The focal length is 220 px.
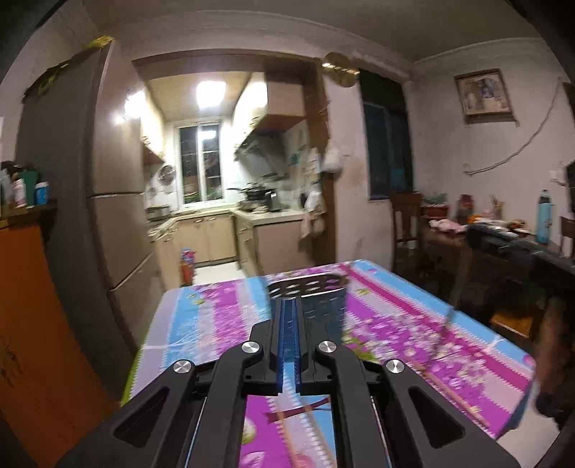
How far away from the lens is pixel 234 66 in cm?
129.5

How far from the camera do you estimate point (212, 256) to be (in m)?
3.117

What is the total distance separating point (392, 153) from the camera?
1.928 metres

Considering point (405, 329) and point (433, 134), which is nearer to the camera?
point (405, 329)

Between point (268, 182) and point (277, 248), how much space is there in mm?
1338

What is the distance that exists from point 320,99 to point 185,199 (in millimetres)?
2681

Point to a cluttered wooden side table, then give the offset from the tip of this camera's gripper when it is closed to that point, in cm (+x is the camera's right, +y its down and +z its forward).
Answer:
[449,233], offset (102.9, -10.7, 99.3)

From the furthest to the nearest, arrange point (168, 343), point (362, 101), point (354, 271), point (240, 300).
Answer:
point (362, 101)
point (354, 271)
point (240, 300)
point (168, 343)

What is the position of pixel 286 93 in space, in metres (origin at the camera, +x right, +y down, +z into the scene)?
(0.003, -1.314, 1.595)

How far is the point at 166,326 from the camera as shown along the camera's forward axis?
0.488 m

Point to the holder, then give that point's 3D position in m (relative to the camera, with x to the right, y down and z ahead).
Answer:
(315, 298), at (0.048, 0.088, 0.356)

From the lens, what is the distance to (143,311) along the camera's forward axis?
857 mm

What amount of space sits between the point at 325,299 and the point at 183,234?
9.675 ft

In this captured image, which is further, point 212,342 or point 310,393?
point 212,342

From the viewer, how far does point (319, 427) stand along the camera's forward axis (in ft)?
0.766

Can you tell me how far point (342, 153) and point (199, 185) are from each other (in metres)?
2.561

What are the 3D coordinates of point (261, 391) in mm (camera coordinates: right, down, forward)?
(-9, 53, 68)

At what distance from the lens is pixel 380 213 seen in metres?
1.872

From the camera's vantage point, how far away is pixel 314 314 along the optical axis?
0.365m
